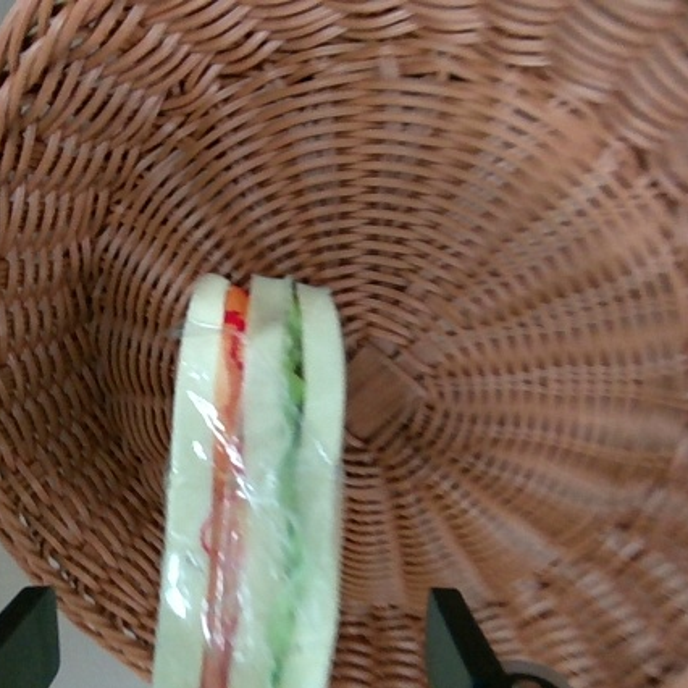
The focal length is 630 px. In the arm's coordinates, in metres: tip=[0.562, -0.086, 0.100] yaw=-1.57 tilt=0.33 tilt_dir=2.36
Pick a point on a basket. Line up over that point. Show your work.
Basket: at (541, 197)
Going straight down, the gripper lands at: (247, 594)
Error right in the image: about 0.072 m
Error up in the image: about 0.093 m
Image right, in the arm's axes = (cos(yaw), sin(yaw)) = (cos(-1.57), sin(-1.57)) = (0.001, -1.000)
Image up, in the arm's axes = (-sin(yaw), cos(yaw)) = (1.000, 0.001)
Move = error right * image right + error up * image up = 0.072 * (0.001, -1.000) + 0.093 * (1.000, 0.001) = (0.093, -0.072) m
Target = tip + move = (0.562, -0.086) + (0.093, -0.072) = (0.655, -0.158) m
Distance to move = sqrt(0.093^2 + (-0.072)^2) = 0.118 m
Lined up already (within 0.02 m)? 0.118 >= 0.02, so no
